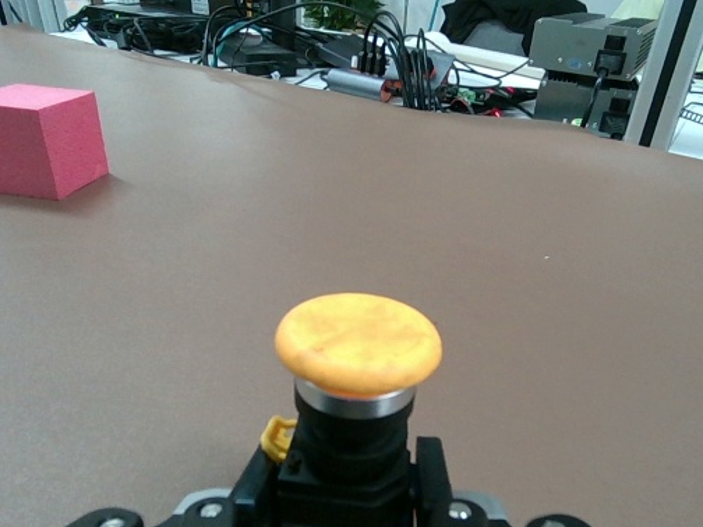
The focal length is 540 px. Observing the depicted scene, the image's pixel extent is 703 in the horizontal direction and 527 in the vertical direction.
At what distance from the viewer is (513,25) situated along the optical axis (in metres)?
1.911

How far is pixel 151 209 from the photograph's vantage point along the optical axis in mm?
363

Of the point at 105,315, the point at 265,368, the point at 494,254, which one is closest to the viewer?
the point at 265,368

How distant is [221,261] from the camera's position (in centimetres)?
30.6

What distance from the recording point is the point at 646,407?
0.211 m

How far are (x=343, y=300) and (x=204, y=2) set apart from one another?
108.9 centimetres

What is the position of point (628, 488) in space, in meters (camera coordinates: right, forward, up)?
(0.095, 0.176, -0.077)

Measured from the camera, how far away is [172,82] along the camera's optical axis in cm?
72.1

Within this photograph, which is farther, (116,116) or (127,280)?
(116,116)

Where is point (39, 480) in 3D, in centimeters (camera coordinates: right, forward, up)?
(-9.9, 17.4, -6.9)

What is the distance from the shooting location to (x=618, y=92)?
58.8cm

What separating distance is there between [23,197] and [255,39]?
2.171ft

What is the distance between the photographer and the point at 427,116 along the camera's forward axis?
2.056 ft

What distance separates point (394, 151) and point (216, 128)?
17.7 centimetres

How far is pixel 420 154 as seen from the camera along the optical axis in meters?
0.500

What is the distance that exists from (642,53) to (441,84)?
0.262 metres

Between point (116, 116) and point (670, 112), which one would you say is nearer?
point (670, 112)

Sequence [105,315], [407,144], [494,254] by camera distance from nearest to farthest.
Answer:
[105,315] < [494,254] < [407,144]

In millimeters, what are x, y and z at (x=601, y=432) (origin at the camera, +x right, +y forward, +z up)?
(96, 198, -65)

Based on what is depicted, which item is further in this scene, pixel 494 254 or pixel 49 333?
pixel 494 254

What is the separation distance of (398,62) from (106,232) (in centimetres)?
47.8

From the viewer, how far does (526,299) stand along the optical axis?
28.3 centimetres

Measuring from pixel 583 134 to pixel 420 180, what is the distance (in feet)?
0.869
